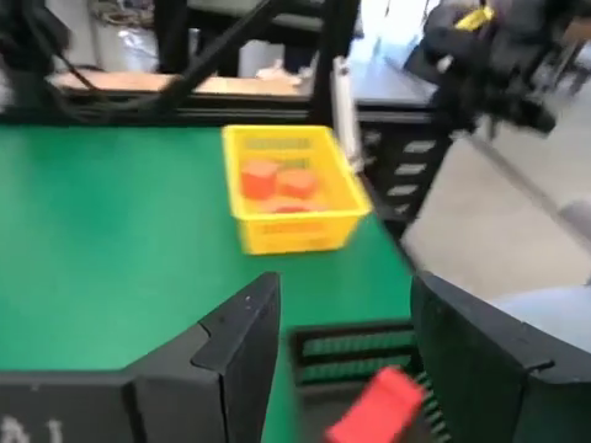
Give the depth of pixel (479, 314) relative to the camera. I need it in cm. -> 7.6 cm
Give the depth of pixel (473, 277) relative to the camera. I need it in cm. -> 155.8 cm
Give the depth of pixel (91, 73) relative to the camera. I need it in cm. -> 55.9 cm
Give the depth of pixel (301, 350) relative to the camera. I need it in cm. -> 25.0 cm
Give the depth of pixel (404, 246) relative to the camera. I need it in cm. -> 40.9 cm
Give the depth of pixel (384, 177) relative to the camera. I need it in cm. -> 65.7 cm
